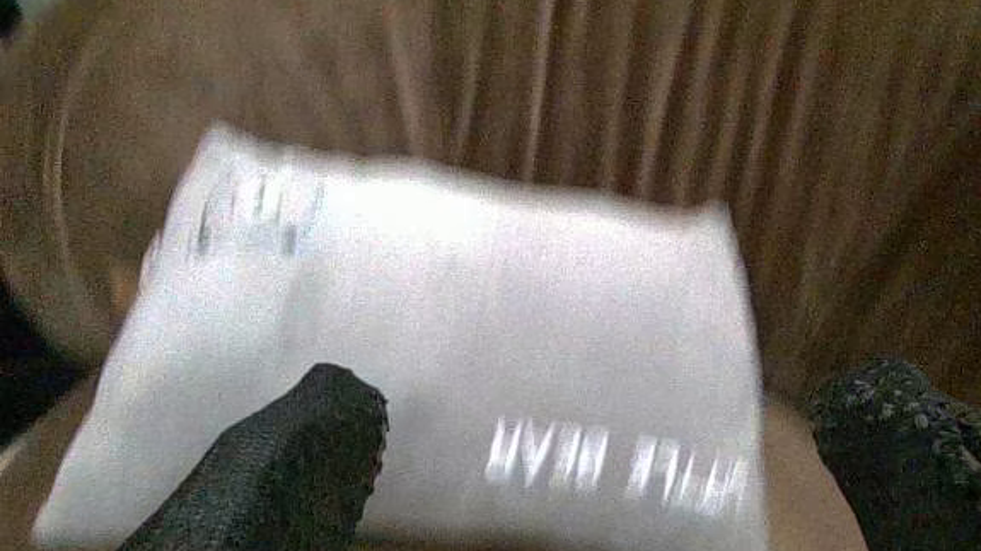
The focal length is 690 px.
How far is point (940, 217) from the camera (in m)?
0.455
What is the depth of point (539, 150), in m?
0.560
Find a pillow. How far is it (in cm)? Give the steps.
Pixel: (555, 340)
Endpoints: (121, 335), (760, 389)
Span in pixels = √((760 - 121)² + (389 - 335)²) = 641 px
Actual span ≈ 37.5 cm
Depth = focal length × actual span / span in pixels = 690 × 37.5 / 641 = 40.4 cm
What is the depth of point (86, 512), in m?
0.373
